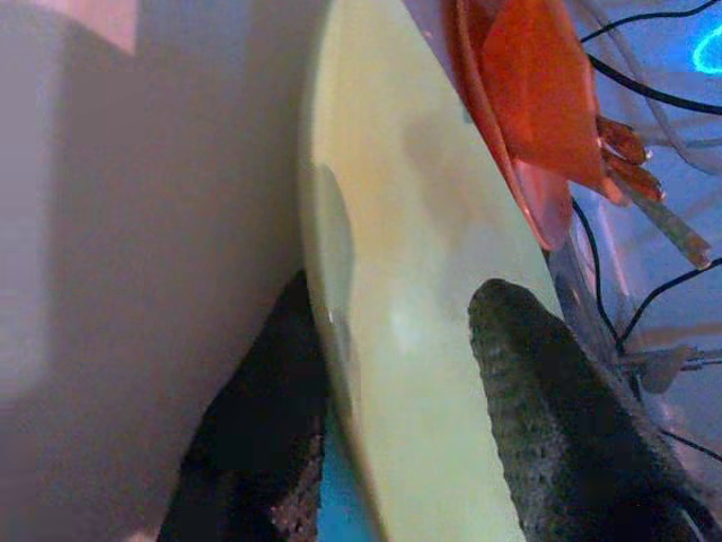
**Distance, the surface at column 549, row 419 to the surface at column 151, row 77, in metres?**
~0.091 metres

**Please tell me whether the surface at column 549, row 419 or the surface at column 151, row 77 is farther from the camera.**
the surface at column 151, row 77

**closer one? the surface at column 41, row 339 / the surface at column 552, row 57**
the surface at column 41, row 339

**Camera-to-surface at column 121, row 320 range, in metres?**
~0.077 metres

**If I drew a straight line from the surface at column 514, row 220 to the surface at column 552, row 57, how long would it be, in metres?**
~0.086 metres

